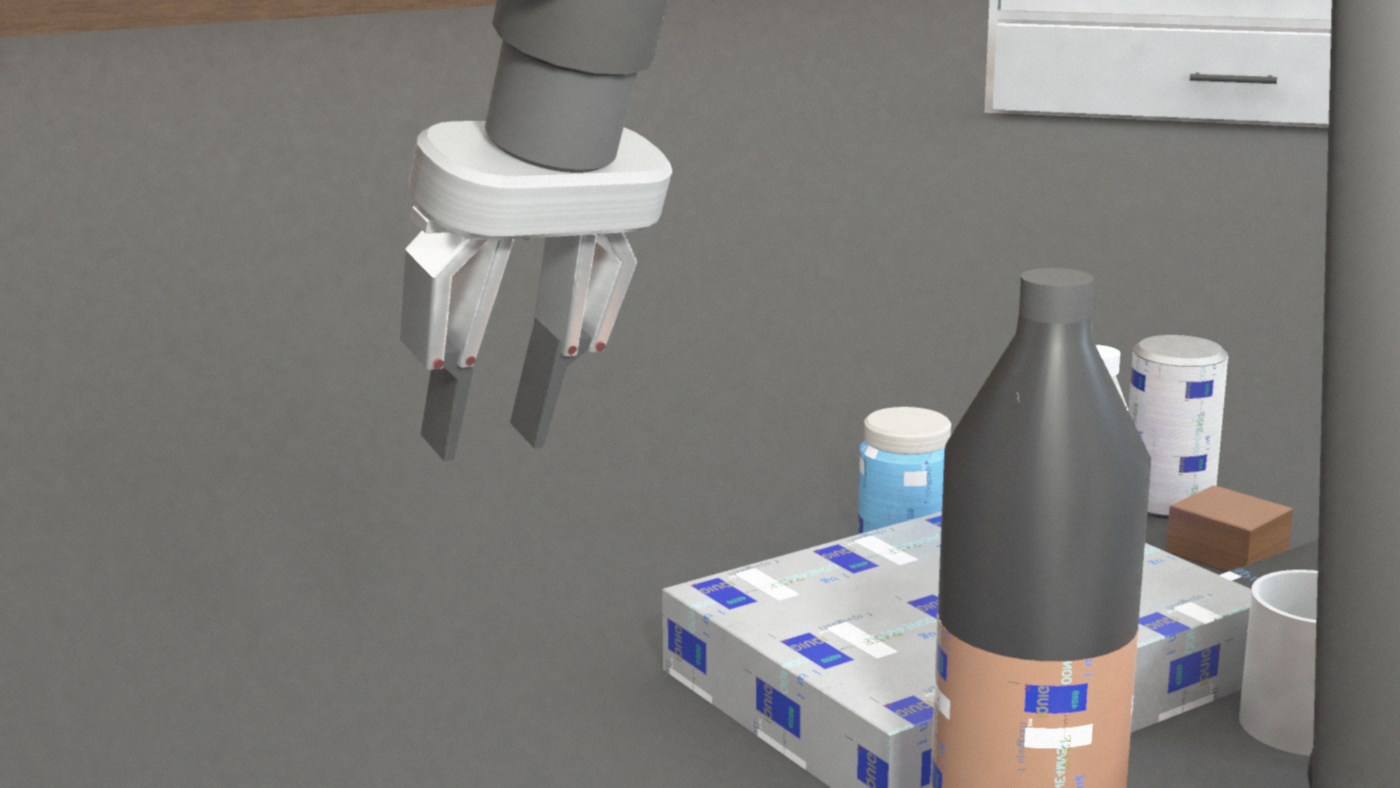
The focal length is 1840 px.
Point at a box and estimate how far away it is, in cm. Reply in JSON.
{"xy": [1227, 528], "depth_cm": 123.3}
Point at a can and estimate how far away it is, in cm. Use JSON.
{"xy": [1178, 414], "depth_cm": 130.2}
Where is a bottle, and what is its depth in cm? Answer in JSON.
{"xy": [1040, 561], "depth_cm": 76.3}
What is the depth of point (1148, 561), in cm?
112.6
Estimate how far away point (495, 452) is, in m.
1.47
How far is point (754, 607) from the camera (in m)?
1.07
